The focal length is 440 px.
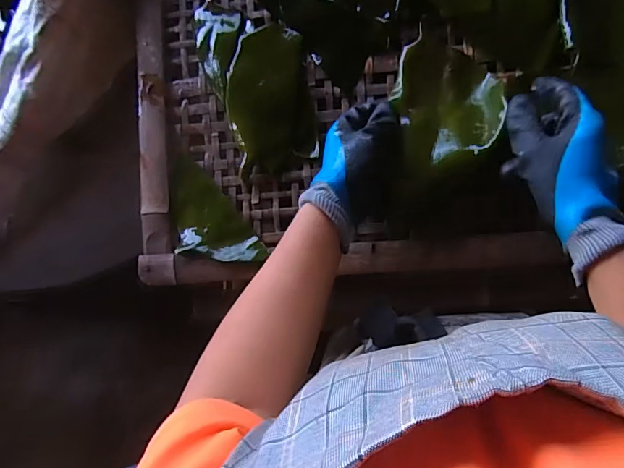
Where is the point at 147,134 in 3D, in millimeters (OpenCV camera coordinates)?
(-200, -123, 554)

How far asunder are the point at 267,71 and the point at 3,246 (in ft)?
1.718

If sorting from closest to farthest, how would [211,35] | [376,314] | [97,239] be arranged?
[376,314], [211,35], [97,239]

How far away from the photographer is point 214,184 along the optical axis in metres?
0.538

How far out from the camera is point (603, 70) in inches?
16.93

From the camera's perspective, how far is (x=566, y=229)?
33.0cm

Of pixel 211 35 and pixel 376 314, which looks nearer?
pixel 376 314

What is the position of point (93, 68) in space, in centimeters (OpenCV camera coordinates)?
(-30.5, -23.4, 64.0)

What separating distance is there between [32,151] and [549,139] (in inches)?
25.11

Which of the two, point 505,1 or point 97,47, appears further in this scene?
point 97,47

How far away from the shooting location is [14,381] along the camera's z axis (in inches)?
60.19

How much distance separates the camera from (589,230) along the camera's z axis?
1.035 feet

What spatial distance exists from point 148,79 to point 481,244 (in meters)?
0.444

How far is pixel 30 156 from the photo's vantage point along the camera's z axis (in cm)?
62.7

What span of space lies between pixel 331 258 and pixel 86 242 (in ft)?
1.938

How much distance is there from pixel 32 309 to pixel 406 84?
1406 mm

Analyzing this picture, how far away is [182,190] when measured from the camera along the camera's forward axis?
54.8 cm

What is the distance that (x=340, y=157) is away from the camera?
41.4cm

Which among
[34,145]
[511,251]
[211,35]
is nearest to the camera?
[511,251]

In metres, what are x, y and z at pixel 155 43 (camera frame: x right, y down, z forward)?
(-0.193, -0.238, 0.558)

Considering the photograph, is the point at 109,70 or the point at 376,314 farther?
the point at 109,70

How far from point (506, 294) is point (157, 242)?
41.6 cm

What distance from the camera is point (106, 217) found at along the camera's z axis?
80.3 centimetres
